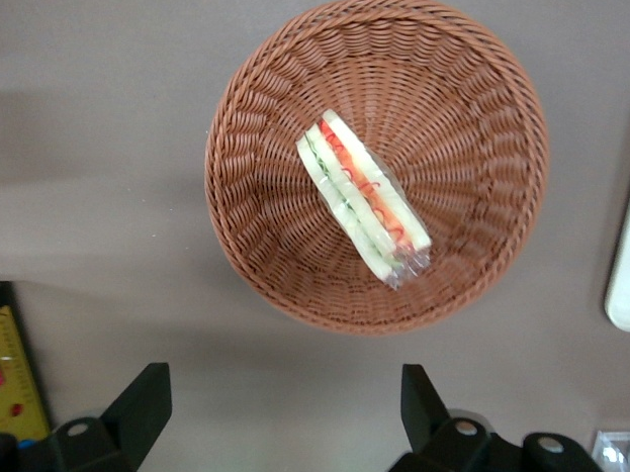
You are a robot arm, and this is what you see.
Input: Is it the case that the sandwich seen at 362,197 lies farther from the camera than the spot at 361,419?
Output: No
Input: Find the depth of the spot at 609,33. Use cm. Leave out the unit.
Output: 34.3
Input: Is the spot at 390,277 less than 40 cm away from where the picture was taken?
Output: Yes
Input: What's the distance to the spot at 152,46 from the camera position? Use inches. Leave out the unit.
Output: 13.9
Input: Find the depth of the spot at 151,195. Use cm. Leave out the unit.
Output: 39.9
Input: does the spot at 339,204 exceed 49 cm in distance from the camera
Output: No
